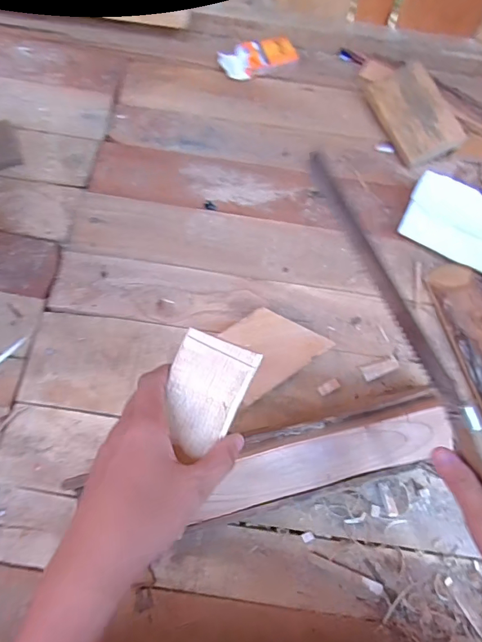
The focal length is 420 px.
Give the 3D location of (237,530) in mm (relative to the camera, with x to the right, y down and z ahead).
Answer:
(-4, 232, 465)

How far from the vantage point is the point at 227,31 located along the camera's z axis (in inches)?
27.87

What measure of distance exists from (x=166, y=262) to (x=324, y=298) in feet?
0.73

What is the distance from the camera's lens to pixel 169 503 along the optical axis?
0.25 meters

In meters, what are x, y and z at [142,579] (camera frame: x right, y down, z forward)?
(-0.103, 0.272, 0.442)

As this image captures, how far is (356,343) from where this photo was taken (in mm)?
547

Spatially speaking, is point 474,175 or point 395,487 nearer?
point 395,487

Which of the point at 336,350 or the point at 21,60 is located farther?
the point at 21,60

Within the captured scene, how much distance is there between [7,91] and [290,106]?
1.456 ft

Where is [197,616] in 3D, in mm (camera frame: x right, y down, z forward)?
(-46, 309, 440)

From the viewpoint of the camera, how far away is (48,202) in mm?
595

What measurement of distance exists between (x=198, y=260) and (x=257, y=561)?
375 mm

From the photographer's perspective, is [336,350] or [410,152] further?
[410,152]

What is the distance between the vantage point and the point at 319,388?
52.1cm

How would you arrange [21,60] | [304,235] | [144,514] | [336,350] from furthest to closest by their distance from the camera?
[21,60] > [304,235] > [336,350] > [144,514]

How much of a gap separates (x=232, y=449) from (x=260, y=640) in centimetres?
28.3

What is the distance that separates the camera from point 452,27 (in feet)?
2.29

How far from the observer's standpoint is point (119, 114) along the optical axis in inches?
25.55

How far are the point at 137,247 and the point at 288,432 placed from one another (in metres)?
0.32

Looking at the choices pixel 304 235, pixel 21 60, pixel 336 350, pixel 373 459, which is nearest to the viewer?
pixel 373 459

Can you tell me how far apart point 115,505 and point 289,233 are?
0.44 meters

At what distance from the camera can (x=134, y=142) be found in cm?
63.5

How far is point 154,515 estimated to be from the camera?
24.5 cm
